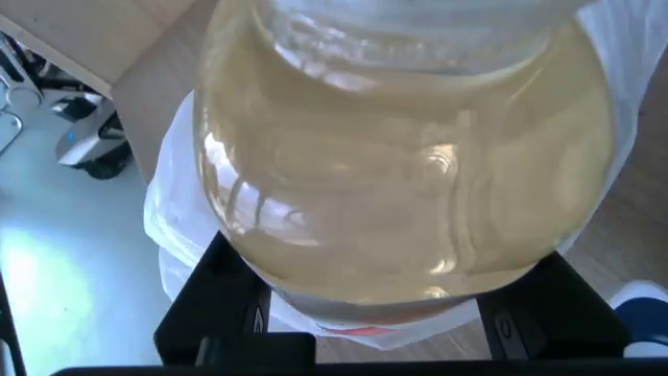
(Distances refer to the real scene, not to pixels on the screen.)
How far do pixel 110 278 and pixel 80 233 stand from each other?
0.333 m

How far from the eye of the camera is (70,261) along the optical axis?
55.43 inches

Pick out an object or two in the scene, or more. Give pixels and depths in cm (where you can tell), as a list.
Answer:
- bag (171, 226): 18.0 cm
- bottle (406, 157)

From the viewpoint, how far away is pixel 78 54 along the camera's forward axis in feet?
1.543

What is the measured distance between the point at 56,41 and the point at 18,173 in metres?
1.989

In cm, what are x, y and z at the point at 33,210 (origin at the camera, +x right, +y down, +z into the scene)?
(-148.0, 12.0, 166.2)

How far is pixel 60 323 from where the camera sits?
4.207 ft

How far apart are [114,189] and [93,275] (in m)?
0.384

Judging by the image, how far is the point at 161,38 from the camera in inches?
19.84

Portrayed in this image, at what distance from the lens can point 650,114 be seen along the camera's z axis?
8.04 inches

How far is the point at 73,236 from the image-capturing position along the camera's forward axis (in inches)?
57.84

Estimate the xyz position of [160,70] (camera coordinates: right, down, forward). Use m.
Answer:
(-0.240, -0.160, 0.467)

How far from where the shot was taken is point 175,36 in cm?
49.1

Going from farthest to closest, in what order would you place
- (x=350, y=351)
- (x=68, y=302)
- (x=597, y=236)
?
(x=68, y=302) > (x=350, y=351) > (x=597, y=236)

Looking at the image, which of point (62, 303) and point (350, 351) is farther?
point (62, 303)

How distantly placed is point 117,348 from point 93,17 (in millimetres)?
1121

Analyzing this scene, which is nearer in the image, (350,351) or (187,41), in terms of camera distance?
(350,351)

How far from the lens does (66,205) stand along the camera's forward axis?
158.4cm
